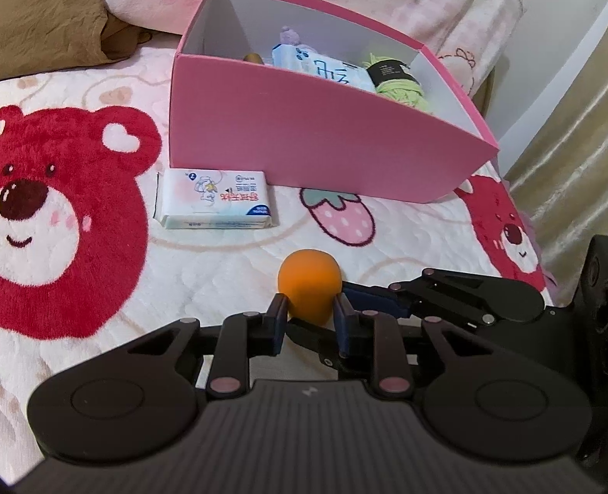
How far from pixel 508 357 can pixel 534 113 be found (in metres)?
1.028

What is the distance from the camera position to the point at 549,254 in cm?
55.2

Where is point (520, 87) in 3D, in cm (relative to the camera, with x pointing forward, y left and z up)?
(59.2, -66.1, 47.9)

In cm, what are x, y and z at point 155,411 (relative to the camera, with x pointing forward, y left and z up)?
(4.8, 3.2, -3.5)

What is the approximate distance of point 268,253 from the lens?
206mm

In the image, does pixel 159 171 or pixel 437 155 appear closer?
pixel 159 171

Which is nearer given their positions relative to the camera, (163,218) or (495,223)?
(163,218)

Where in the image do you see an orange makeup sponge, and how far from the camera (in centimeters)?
(309, 287), 15.4 centimeters

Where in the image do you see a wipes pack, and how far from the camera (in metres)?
(325, 67), 0.262 metres

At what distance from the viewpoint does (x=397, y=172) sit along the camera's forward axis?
0.240 metres

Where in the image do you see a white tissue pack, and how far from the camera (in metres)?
[214, 199], 0.190 metres

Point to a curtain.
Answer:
(567,142)

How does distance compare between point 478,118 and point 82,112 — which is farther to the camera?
point 478,118

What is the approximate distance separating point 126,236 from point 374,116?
0.184 metres

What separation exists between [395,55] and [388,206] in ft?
0.720

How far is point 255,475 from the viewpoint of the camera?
37 mm

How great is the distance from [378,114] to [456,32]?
0.324 m

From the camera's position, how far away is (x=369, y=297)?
6.75 inches

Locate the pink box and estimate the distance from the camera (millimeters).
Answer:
[305,142], 193 millimeters

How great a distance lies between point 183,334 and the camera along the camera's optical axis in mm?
84

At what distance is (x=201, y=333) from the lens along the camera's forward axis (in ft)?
0.307

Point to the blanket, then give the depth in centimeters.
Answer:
(73, 211), 15.4 centimeters

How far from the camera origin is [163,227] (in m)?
0.183
